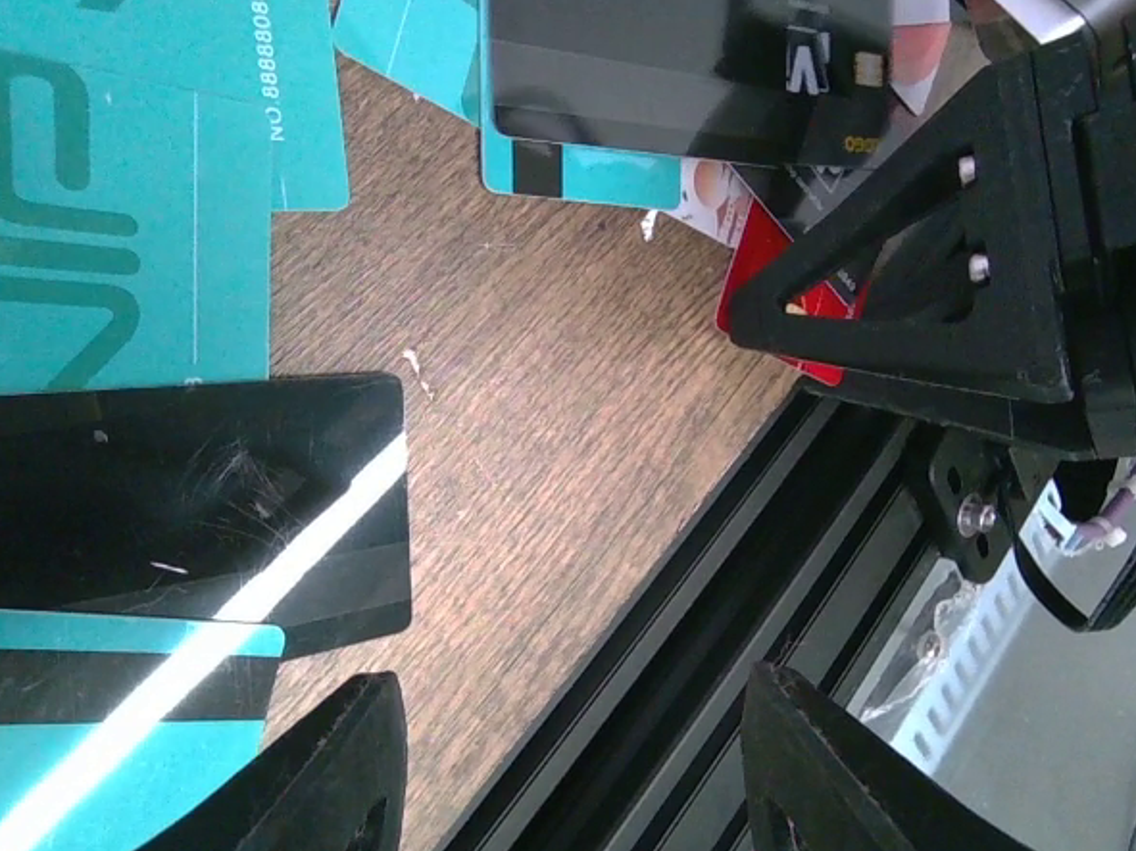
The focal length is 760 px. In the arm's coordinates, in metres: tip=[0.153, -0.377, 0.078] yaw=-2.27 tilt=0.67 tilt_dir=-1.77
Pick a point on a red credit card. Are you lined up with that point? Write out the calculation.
Red credit card: at (762, 243)
Going straight down, the gripper lands at: (378, 577)
Offset right in the picture ≈ 0.109 m
Offset up in the picture ≈ 0.072 m
Picture right, in the arm's axes = (cos(yaw), sin(yaw)) = (cos(-2.27), sin(-2.27)) = (-0.644, -0.765)
Picture up, in the arm's axes = (-sin(yaw), cos(yaw)) = (0.765, -0.644)
Move = offset right * picture right + offset up * picture up = 0.109 * (-0.644, -0.765) + 0.072 * (0.765, -0.644) = (-0.015, -0.130) m
New position = tip + move = (0.153, -0.377) + (-0.015, -0.130) = (0.138, -0.507) m
Distance to move = sqrt((-0.015)^2 + (-0.130)^2) = 0.131 m
Lined up (within 0.02 m)? 0.131 >= 0.02, so no
